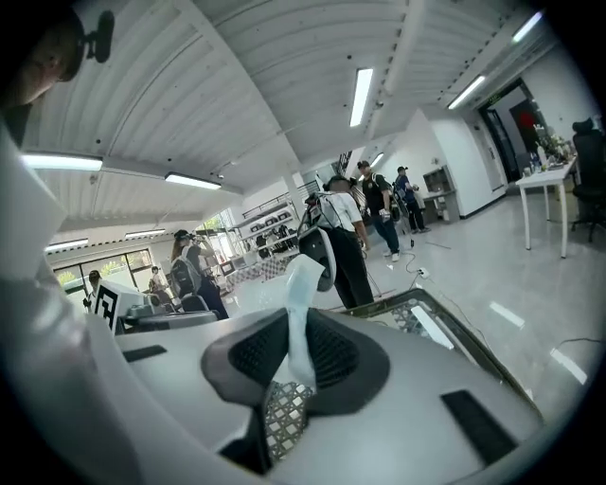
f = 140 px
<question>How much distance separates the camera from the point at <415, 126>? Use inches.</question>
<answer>93.4 inches</answer>
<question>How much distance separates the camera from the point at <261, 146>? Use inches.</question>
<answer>92.3 inches</answer>
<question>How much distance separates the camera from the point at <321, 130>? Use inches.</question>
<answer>99.7 inches</answer>
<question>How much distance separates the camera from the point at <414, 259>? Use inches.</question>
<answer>73.2 inches</answer>
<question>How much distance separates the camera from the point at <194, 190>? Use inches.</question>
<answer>110.4 inches</answer>
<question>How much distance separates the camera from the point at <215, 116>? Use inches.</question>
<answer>54.1 inches</answer>
